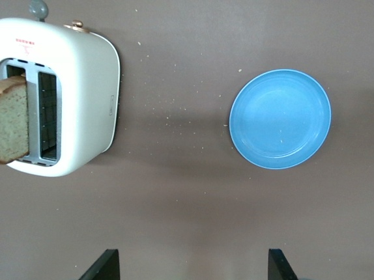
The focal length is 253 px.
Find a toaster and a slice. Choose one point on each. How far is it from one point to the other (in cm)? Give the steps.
Toaster: at (78, 85), depth ≈ 35.1 cm
Slice: at (13, 117), depth ≈ 33.5 cm
Offset in the image plane ≈ 9.3 cm
Depth offset = 35.1 - 33.5 = 1.6 cm
Distance = √(offset in the image plane² + depth offset²) = √(9.3² + 1.6²) = 9.4 cm
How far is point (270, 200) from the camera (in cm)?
58.1
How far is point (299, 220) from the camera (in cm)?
59.8
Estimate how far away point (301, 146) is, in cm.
52.5
